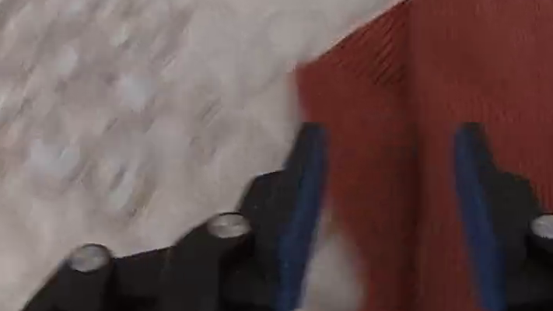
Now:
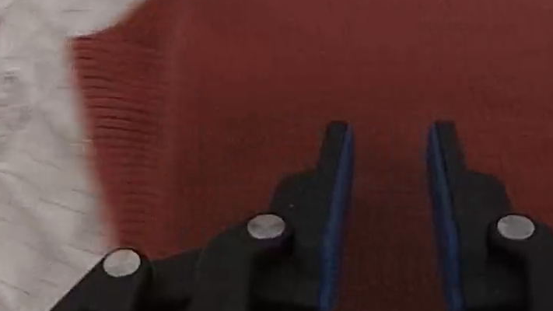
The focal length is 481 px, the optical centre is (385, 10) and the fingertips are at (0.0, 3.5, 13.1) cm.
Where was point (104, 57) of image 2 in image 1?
[328, 87]
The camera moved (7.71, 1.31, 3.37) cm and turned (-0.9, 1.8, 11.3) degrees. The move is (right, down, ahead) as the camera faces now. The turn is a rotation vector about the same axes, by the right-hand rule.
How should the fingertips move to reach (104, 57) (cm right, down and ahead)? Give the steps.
Match in image 1: (328, 87)
Lens distortion: too large to triangulate
Depth by eye ≈ 15.3 cm
Right of the camera ≈ -10.3 cm
Down from the camera ≈ 1.7 cm
From the fingertips = (right, down, depth) - fingertips = (-10.3, 1.7, 15.3) - (0.0, 3.5, 13.1) = (-10.3, -1.8, 2.2) cm
Between the fingers? no
